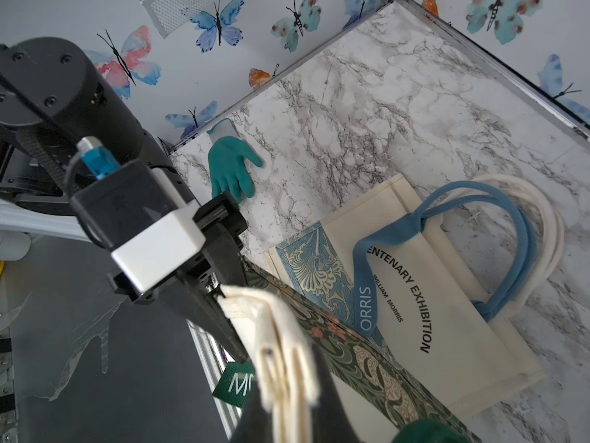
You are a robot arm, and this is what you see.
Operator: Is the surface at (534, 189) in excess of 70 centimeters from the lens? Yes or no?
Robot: No
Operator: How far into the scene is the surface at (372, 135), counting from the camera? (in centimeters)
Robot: 55.0 centimeters
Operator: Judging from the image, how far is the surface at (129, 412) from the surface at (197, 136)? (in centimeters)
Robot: 57.8 centimeters
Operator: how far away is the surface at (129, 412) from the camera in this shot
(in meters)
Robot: 0.466 meters
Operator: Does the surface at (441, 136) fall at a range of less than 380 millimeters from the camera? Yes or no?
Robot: No
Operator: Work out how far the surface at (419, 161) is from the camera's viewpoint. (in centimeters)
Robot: 51.6 centimeters
